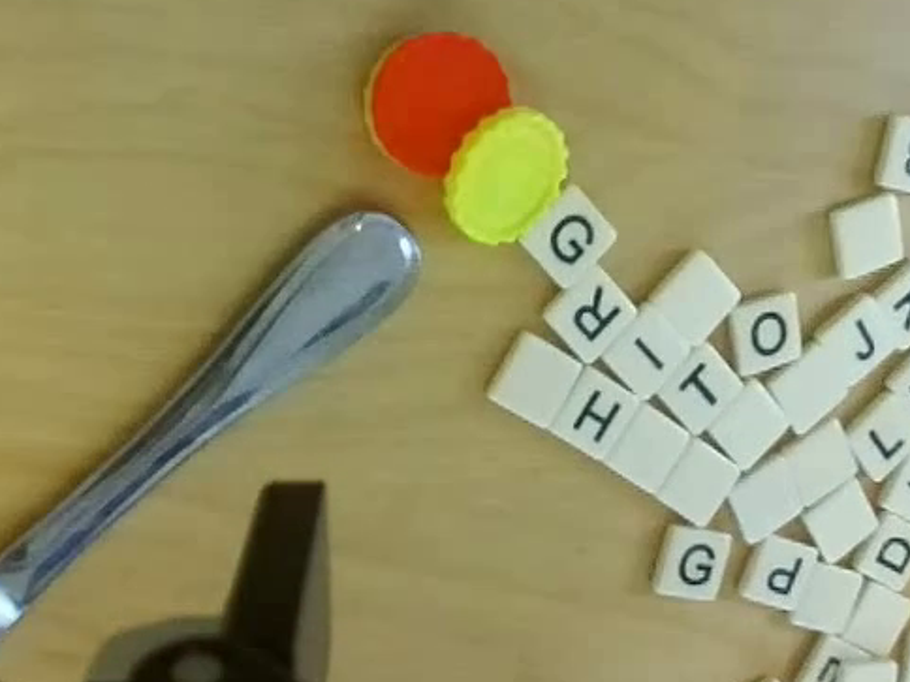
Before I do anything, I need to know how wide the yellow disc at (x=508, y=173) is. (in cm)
approximately 3.3 cm
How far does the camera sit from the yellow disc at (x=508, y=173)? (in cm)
approximately 31.2 cm
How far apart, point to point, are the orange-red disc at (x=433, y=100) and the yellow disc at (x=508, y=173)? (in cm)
approximately 2.5 cm
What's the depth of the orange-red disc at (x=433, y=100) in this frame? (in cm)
approximately 30.1 cm
